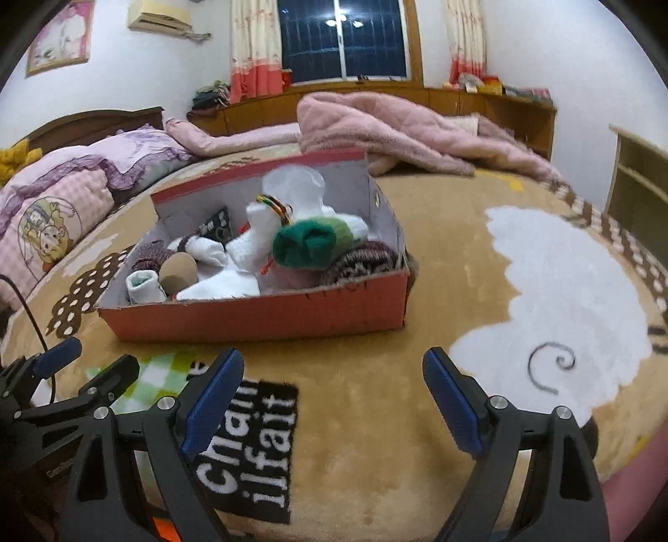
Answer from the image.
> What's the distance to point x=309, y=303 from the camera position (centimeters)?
15.5
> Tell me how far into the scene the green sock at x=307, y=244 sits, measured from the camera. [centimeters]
15.5
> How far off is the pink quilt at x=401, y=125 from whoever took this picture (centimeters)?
50.6
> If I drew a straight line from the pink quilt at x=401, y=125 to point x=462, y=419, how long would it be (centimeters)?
60.8
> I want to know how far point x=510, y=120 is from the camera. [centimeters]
139.8
